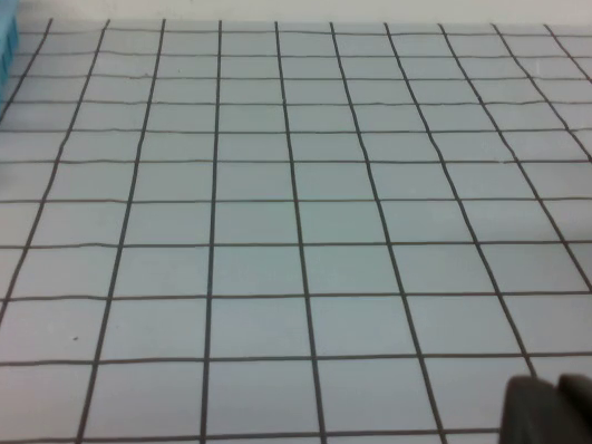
Operator: camera distance: point [445, 86] less than point [162, 136]?
Robot: No.
Operator: distance from camera to point [153, 389]?
Robot: 10.6 inches.
Operator: Given point [132, 193] and point [13, 80], return the one closer to the camera.
Robot: Point [132, 193].
